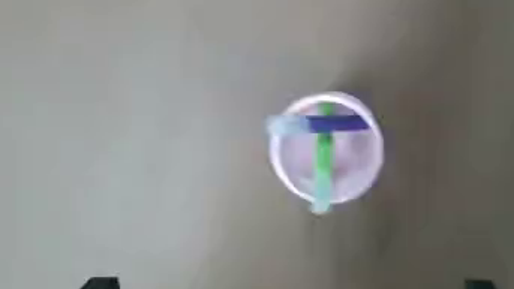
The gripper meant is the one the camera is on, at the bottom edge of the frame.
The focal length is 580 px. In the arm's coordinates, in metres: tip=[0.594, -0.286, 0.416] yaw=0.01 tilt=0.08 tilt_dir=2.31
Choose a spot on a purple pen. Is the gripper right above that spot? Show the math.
Purple pen: at (336, 125)
Spot straight below the gripper: (345, 127)
Error right in the picture ≈ -0.008 m
Error up in the picture ≈ 0.003 m
Picture right, in the arm's axes = (cos(yaw), sin(yaw)) = (cos(0.01), sin(0.01)) = (1.000, 0.010)
Picture up, in the arm's axes = (-sin(yaw), cos(yaw)) = (-0.010, 1.000)
Move = error right × picture right + error up × picture up = -0.008 × (1.000, 0.010) + 0.003 × (-0.010, 1.000) = (-0.008, 0.003) m
Goal = tip + move = (0.594, -0.286) + (-0.008, 0.003) = (0.586, -0.283) m
Distance to move = √((-0.008)² + 0.003²) = 0.009 m
Lined up (within 0.02 m)? 0.009 < 0.02, so yes
